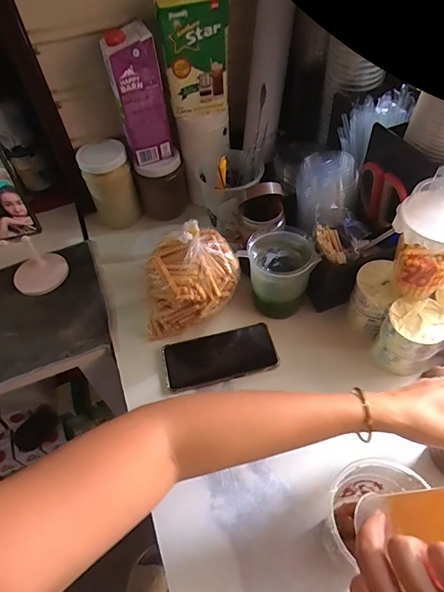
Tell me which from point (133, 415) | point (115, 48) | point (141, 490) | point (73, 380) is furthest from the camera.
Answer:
point (73, 380)

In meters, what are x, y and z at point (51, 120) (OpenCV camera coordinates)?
(-0.331, -0.339, 0.751)

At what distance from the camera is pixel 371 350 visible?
1.896 ft

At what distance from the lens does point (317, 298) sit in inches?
24.91

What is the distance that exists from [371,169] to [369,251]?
4.59 inches

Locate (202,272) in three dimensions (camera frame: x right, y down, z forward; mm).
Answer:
(-27, -33, 536)

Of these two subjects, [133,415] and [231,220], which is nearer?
[133,415]

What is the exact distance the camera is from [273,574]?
424 millimetres

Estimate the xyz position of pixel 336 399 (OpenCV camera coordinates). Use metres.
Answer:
(0.102, 0.092, 0.345)

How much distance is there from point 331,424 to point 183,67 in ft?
1.855

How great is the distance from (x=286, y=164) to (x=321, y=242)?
19.5 centimetres

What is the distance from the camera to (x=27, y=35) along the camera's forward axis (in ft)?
1.933

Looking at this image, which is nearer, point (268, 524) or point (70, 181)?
point (268, 524)

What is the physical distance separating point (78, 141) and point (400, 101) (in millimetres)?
555

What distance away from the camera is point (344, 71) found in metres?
0.603

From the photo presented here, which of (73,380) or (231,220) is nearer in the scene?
(231,220)

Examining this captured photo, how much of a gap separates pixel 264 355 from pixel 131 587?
2.632ft

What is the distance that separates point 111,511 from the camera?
0.245 metres

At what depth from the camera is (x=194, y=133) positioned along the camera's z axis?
694 millimetres

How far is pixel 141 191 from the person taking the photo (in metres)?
0.757

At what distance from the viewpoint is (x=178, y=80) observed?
2.041 feet

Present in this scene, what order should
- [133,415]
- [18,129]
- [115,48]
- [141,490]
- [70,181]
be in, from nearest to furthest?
1. [141,490]
2. [133,415]
3. [115,48]
4. [18,129]
5. [70,181]

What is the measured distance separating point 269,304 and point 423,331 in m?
0.215
